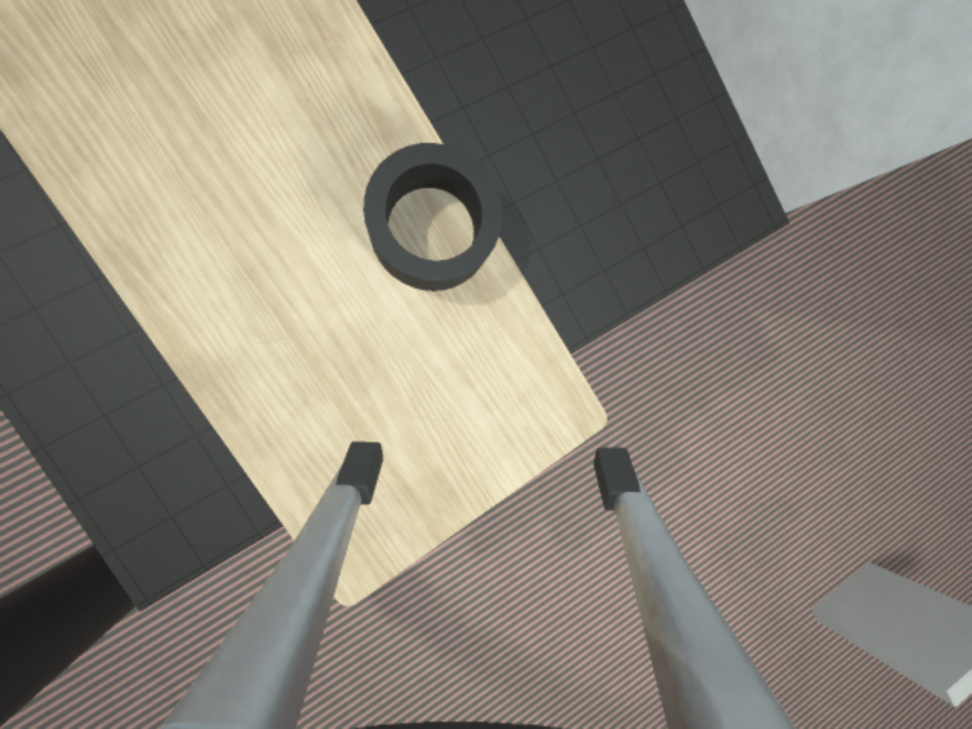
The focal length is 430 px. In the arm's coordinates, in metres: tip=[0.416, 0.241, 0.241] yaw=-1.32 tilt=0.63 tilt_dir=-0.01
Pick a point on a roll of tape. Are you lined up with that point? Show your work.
Roll of tape: at (450, 179)
Spot straight below the gripper: (435, 394)
Error right in the image ≈ 0.007 m
Error up in the image ≈ 0.181 m
Image right, in the arm's axes = (cos(yaw), sin(yaw)) = (cos(-1.32), sin(-1.32)) = (0.248, -0.969)
Image up, in the arm's axes = (-sin(yaw), cos(yaw)) = (0.969, 0.248)
Move = error right × image right + error up × image up = 0.007 × (0.248, -0.969) + 0.181 × (0.969, 0.248) = (0.177, 0.038) m
Goal = tip + move = (0.416, 0.241) + (0.177, 0.038) = (0.593, 0.279) m
Length of the move = √(0.177² + 0.038²) = 0.181 m
Lined up (within 0.02 m)? 0.181 ≥ 0.02, so no
